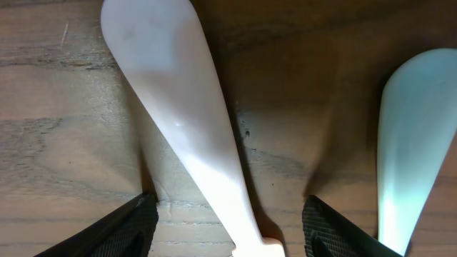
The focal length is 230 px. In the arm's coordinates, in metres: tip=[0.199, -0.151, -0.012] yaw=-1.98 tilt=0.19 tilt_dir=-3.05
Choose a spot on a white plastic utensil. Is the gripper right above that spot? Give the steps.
White plastic utensil: pixel (418, 118)
Going straight down, the gripper lands at: (225, 212)
Error right in the picture ≈ 0.055 m
Error up in the picture ≈ 0.046 m
Picture right, in the arm's axes = (cos(yaw), sin(yaw)) = (cos(-1.98), sin(-1.98)) = (-0.398, -0.917)
Picture up, in the arm's axes = (-sin(yaw), cos(yaw)) = (0.917, -0.398)
Move = error right * picture right + error up * picture up = 0.055 * (-0.398, -0.917) + 0.046 * (0.917, -0.398) = (0.020, -0.069) m
Target = tip + move = (0.199, -0.151) + (0.020, -0.069) = (0.219, -0.220) m
Length of the move = sqrt(0.020^2 + (-0.069)^2) = 0.072 m
Lined up (within 0.02 m)? 0.072 >= 0.02, so no
